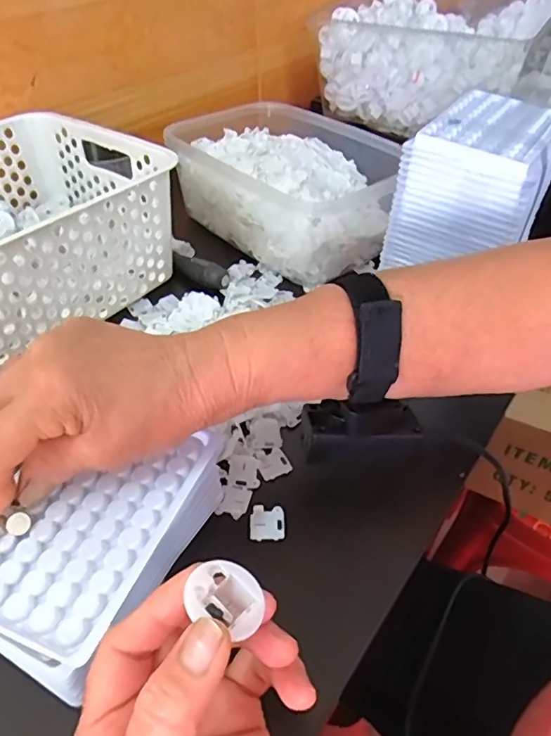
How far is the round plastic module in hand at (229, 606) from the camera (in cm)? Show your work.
Edge pixels: (232, 562), (232, 642)
Physical size ≈ 3.3 cm
Size in pixels = 642 - 562 = 80 px
Focal length ≈ 520 px
Distance = focal length · physical size / size in pixels = 520 · 3.3 / 80 = 21.4 cm
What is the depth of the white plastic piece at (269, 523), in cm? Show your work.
Edge pixels: (261, 504), (261, 542)
Physical size ≈ 2.2 cm
Size in pixels = 542 - 504 = 38 px
Distance = focal length · physical size / size in pixels = 520 · 2.2 / 38 = 30.1 cm
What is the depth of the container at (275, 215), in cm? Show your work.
Edge pixels: (166, 145), (398, 145)
Physical size ≈ 24.2 cm
Size in pixels = 398 - 166 = 232 px
Distance = focal length · physical size / size in pixels = 520 · 24.2 / 232 = 54.2 cm
